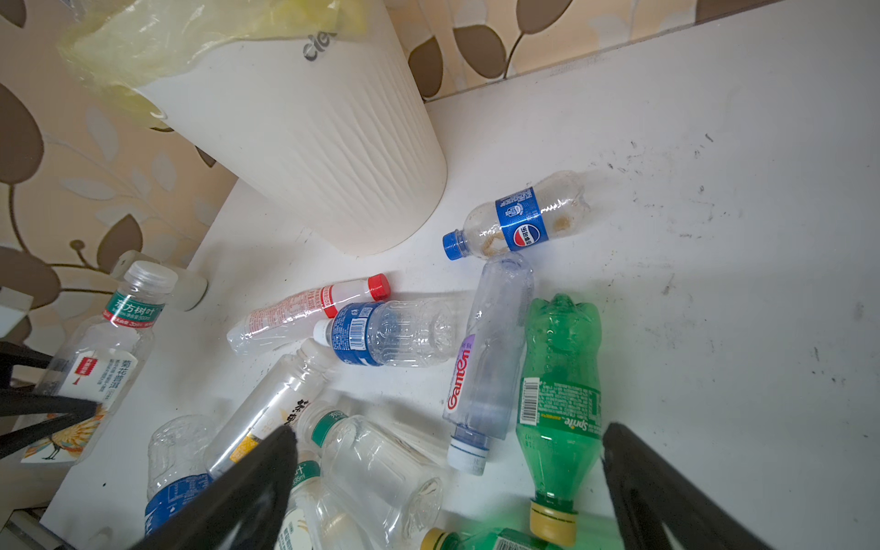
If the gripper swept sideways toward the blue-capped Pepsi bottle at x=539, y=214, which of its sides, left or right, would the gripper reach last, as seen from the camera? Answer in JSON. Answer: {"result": "right"}
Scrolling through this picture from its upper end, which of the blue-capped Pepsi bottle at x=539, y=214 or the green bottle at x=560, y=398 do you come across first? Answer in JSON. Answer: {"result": "the blue-capped Pepsi bottle"}
